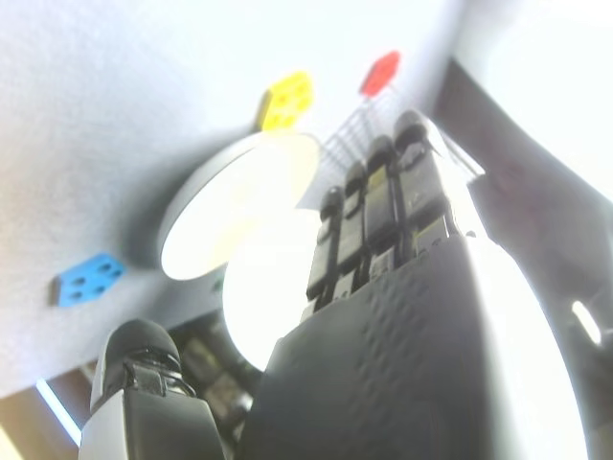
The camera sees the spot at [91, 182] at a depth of 6.9 in.
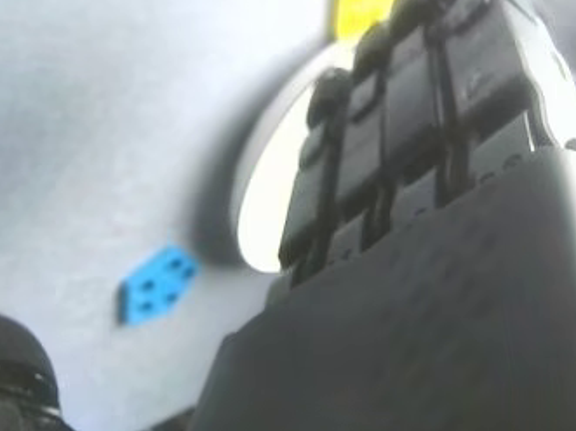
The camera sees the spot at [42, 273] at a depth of 10.8 in.
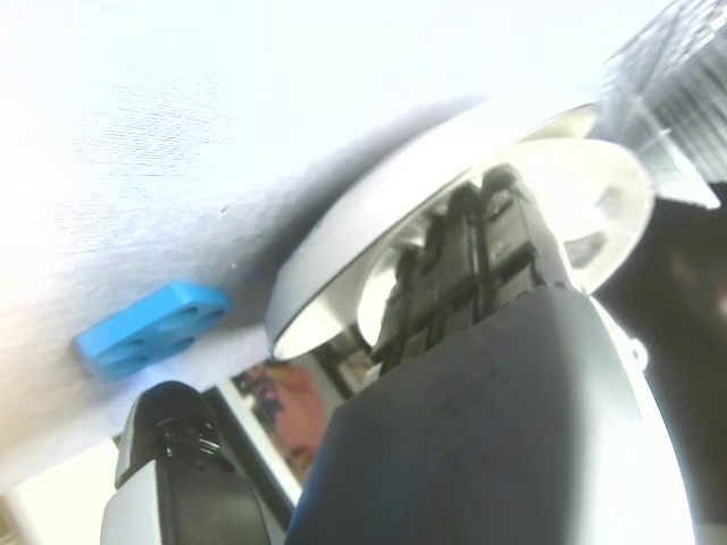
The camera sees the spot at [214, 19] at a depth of 2.1 in.
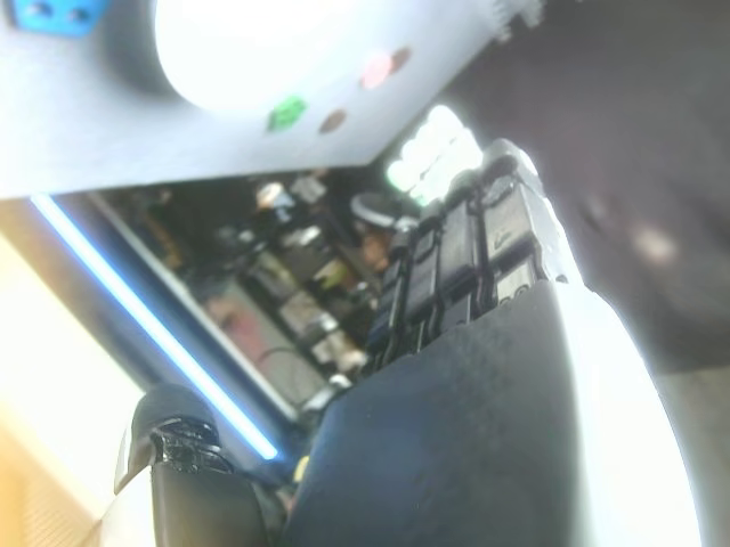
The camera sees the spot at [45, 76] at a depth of 8.1 in.
